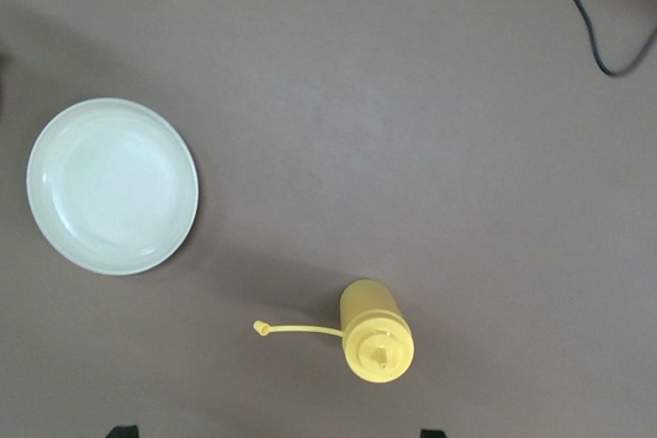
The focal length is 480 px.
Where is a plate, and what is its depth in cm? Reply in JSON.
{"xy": [112, 188], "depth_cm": 56.3}
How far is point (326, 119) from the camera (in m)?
0.546
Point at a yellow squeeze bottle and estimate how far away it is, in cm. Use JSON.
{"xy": [376, 336], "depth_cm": 41.4}
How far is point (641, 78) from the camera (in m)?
0.528
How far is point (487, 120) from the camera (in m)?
0.541
